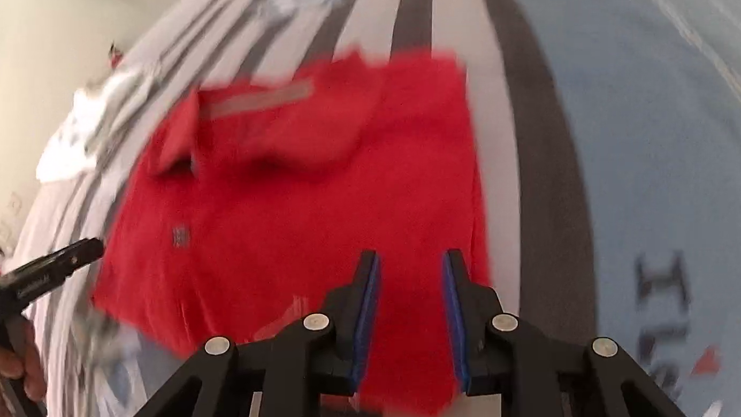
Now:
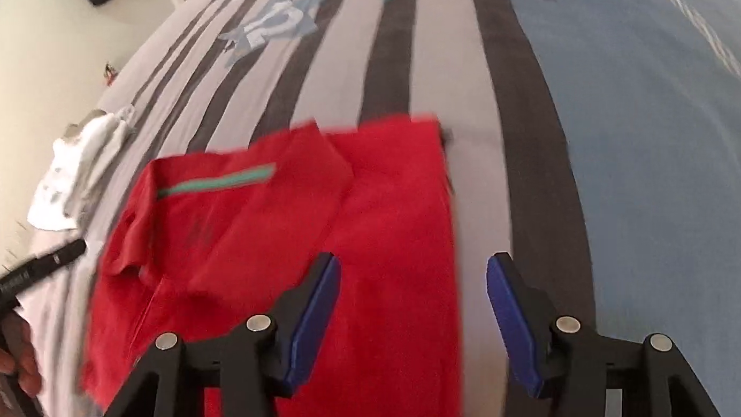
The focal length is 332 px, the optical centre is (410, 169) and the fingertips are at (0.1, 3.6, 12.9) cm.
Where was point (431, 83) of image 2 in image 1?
[447, 37]
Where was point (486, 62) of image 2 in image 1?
[492, 28]
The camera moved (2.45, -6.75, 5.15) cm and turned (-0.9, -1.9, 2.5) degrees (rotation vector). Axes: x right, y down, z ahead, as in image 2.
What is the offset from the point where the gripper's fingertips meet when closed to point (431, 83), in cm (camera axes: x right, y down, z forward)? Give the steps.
In image 1: (447, 37)
Lens distortion: too large to triangulate
Depth ≈ 24.7 cm
Right of the camera = (x - centre x) × depth / focal length = (431 - 410) × 24.7 / 332 = 1.6 cm
Down from the camera = (y - centre y) × depth / focal length = (83 - 169) × 24.7 / 332 = -6.4 cm
Offset = (right, down, depth) - fingertips = (1.6, -6.4, 24.7) - (0.1, 3.6, 12.9) = (1.5, -10.0, 11.8) cm
Between the fingers? no
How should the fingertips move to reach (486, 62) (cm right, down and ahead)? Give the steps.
In image 1: (492, 28)
Lens distortion: too large to triangulate
Depth ≈ 24.7 cm
Right of the camera ≈ 5.9 cm
Down from the camera ≈ -8.4 cm
Offset = (right, down, depth) - fingertips = (5.9, -8.4, 24.7) - (0.1, 3.6, 12.9) = (5.8, -12.0, 11.8) cm
Between the fingers? no
